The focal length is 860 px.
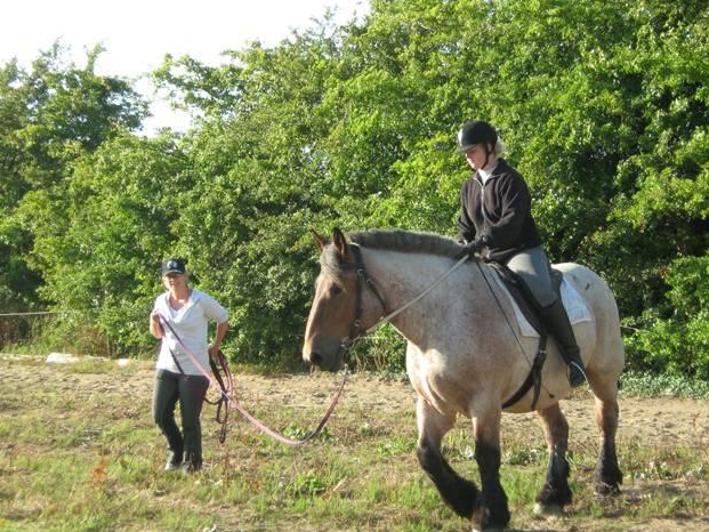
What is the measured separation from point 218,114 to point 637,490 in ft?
56.8

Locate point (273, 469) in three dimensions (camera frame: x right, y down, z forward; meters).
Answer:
(-0.77, 1.93, 8.14)

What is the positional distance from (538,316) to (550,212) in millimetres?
8107

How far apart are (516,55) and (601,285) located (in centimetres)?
869

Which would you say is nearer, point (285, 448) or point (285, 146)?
point (285, 448)

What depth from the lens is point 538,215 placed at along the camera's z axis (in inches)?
567

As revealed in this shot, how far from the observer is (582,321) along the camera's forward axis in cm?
702

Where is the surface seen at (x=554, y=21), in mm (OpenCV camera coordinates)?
(3374, -4133, 14605)

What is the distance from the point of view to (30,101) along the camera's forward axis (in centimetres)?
3185

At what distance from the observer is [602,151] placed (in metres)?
14.8

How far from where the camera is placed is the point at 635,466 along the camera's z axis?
8.15m

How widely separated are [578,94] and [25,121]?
893 inches

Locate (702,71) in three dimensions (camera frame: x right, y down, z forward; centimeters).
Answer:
(535, -299, 1326)

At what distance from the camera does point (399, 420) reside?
11.1 m

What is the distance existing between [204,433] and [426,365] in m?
4.98

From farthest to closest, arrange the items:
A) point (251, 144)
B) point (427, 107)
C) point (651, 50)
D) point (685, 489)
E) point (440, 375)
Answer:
point (251, 144), point (427, 107), point (651, 50), point (685, 489), point (440, 375)

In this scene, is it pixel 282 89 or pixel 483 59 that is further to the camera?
pixel 282 89

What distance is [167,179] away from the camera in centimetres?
2011

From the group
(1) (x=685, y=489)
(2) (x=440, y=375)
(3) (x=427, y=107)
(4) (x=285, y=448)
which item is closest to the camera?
(2) (x=440, y=375)

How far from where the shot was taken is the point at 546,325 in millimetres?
6578

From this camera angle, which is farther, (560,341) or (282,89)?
(282,89)

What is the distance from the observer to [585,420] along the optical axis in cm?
1116

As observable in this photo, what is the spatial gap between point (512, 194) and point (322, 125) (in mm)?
12687
